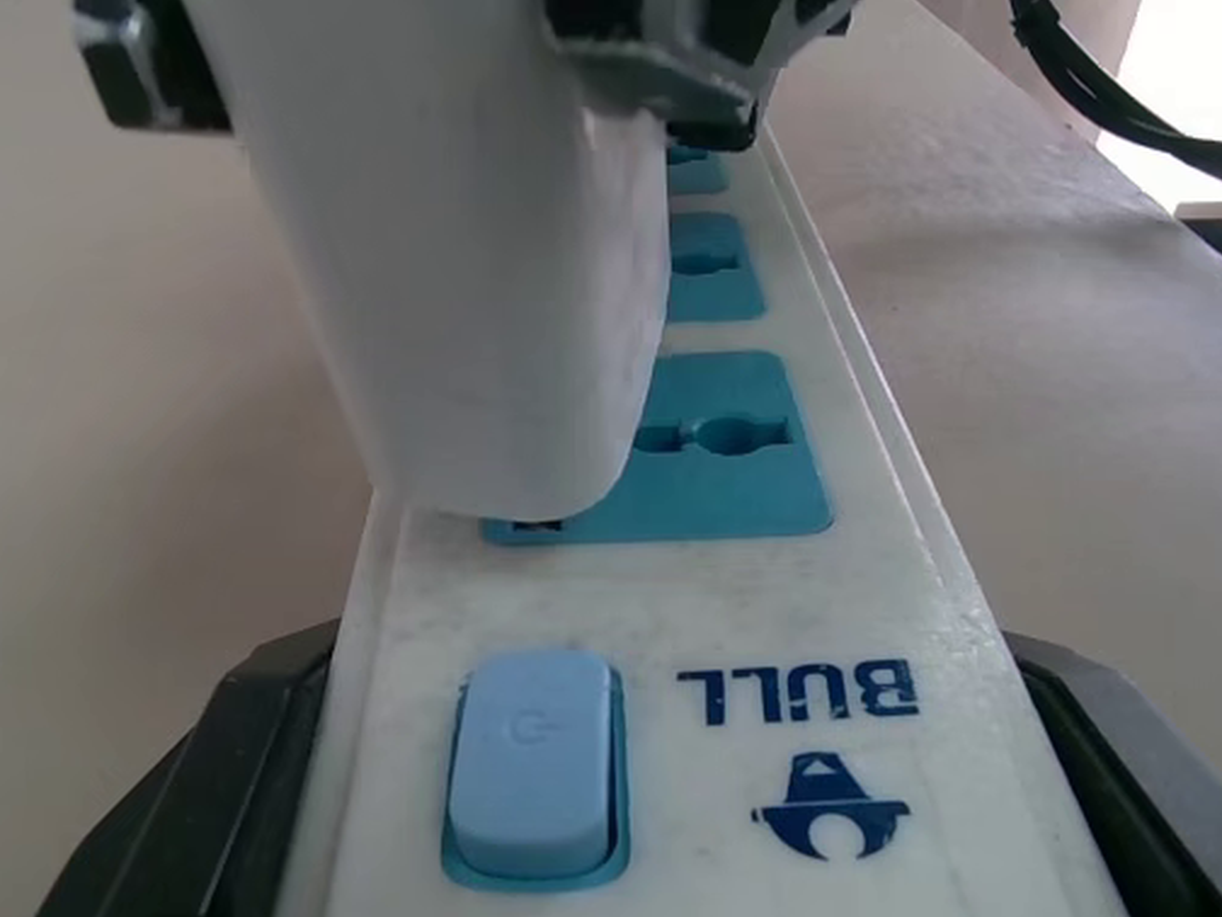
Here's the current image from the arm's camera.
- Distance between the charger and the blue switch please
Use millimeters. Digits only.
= 35
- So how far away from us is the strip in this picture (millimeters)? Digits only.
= 73
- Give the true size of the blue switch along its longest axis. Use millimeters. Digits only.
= 18
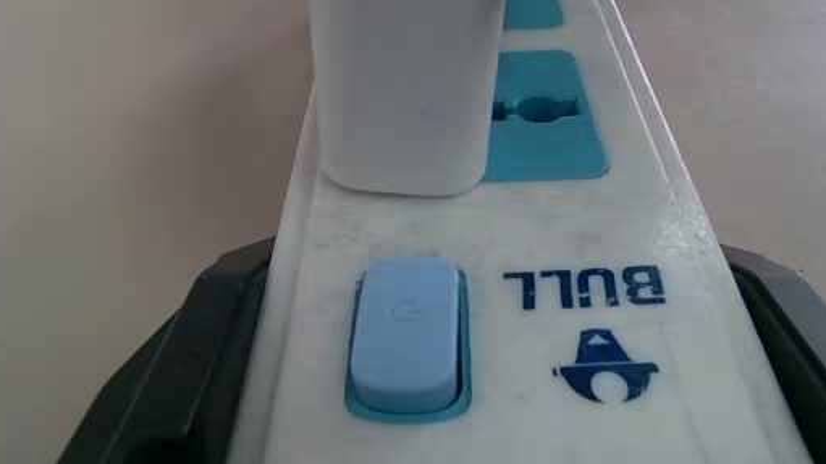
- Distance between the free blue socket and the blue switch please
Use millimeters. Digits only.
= 50
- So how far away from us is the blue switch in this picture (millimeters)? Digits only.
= 68
